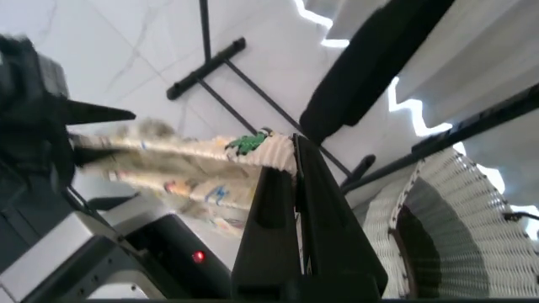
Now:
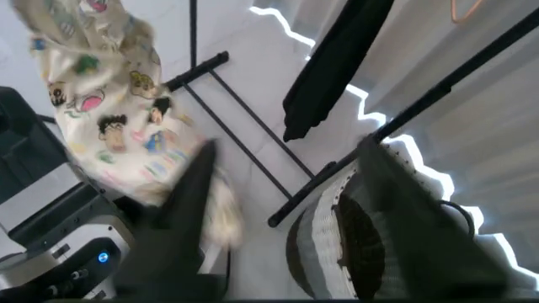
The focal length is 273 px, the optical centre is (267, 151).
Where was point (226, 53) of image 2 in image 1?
[242, 40]
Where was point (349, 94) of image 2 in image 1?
hidden
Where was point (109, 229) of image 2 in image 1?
[133, 288]
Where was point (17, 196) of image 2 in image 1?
[22, 258]
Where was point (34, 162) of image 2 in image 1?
[38, 214]
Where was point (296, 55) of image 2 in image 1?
[320, 35]
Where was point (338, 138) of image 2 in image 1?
[375, 127]
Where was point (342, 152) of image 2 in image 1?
[379, 143]
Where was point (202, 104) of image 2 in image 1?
[221, 102]
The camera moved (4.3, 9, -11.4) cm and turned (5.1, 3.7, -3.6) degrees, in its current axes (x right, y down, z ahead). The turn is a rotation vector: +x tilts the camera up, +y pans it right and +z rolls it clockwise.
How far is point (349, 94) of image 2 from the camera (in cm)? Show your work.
Same point in image 1: hidden, so can't triangulate
Depth by eye ≈ 134.7 cm
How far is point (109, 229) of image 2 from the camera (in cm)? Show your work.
Same point in image 1: (133, 288)
Lens distortion: small
Corrected for the turn = (133, 288) rotated by (-5.1, -3.7, 3.6) degrees = (93, 316)
Parallax in y = 316 − 229 = 87 px
Pixels from centre = 316 − 151 = 165 px
Depth = (focal length × move down − pixels from centre × move ahead) ÷ parallax = (273 × 9 − 165 × (-11.4)) ÷ 87 = (2457 − (-1881)) ÷ 87 = 4338 ÷ 87 = 49.9 cm
